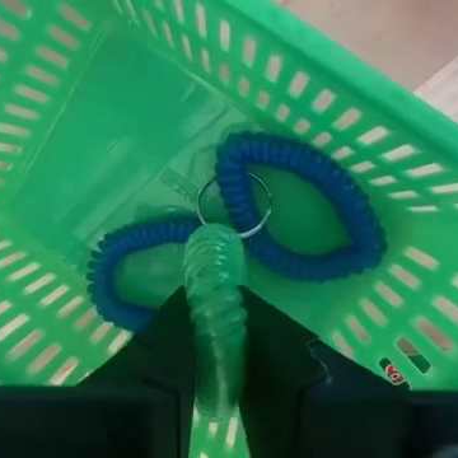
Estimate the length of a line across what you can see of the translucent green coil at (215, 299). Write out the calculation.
True size ~ 4.6 cm
Edges: (212, 222), (221, 418)
Size in the image = sqrt((221 - 212)**2 + (418 - 222)**2) = 196 px
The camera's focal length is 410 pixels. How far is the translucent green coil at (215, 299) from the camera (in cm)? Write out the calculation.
Distance from the camera = focal length * true size / size in the image = 410 * 4.6 / 196 = 9.6 cm
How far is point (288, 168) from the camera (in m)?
0.130
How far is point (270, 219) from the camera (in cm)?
13.8
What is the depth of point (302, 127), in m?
0.120
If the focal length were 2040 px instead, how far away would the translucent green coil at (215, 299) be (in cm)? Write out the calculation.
Distance from the camera = focal length * true size / size in the image = 2040 * 4.6 / 196 = 47.9 cm
